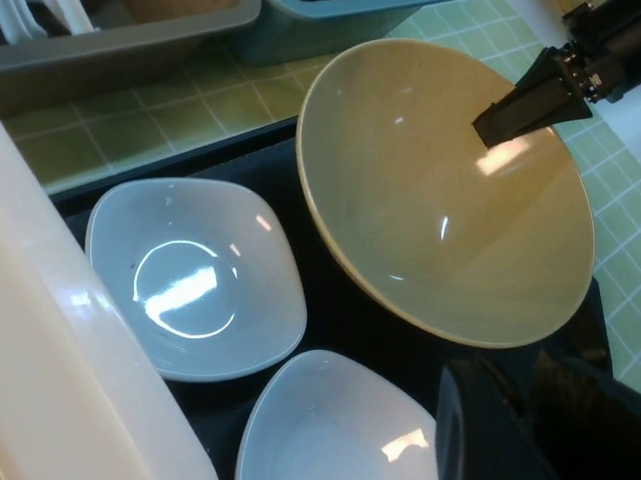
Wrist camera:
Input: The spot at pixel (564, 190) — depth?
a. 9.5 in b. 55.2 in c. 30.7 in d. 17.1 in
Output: d. 17.1 in
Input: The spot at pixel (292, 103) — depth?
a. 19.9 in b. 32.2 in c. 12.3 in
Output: a. 19.9 in
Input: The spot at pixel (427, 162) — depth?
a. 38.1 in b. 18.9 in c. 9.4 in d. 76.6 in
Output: b. 18.9 in
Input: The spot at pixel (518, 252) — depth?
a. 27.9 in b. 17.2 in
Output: b. 17.2 in
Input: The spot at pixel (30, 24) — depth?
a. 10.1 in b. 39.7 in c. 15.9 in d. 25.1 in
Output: c. 15.9 in
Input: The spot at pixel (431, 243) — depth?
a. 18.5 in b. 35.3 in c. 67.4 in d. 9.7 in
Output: a. 18.5 in
